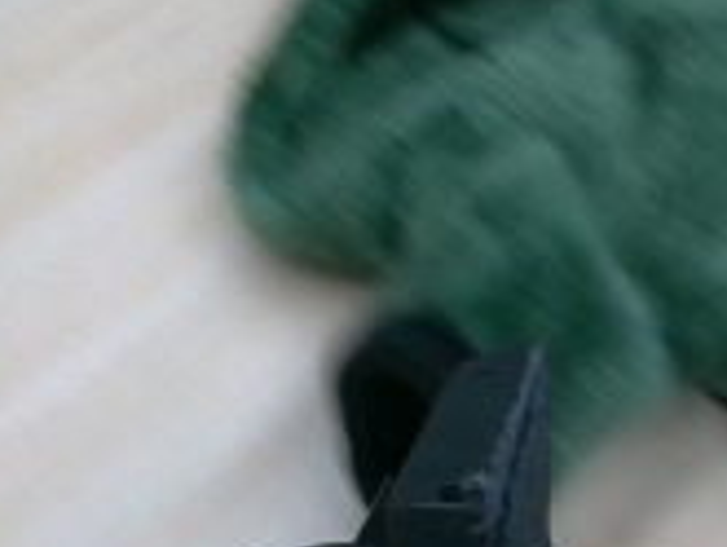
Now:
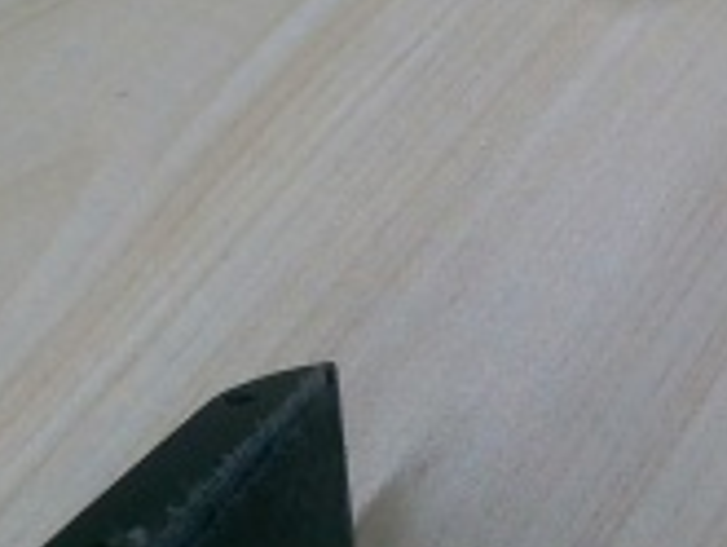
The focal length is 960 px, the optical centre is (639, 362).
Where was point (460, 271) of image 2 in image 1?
out of view
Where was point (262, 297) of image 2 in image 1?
out of view
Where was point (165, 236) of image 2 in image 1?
out of view
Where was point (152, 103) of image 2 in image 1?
out of view
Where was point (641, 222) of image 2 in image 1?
out of view
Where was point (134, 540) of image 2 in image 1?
on the gripper
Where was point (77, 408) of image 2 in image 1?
out of view
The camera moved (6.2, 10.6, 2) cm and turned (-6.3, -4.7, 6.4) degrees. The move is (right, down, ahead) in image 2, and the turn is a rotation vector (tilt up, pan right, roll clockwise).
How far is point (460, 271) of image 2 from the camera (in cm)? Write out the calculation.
In image 1: out of view, so can't triangulate
Depth ~ 12.1 cm
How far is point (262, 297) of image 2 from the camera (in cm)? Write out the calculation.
In image 1: out of view, so can't triangulate
Depth ~ 11.9 cm
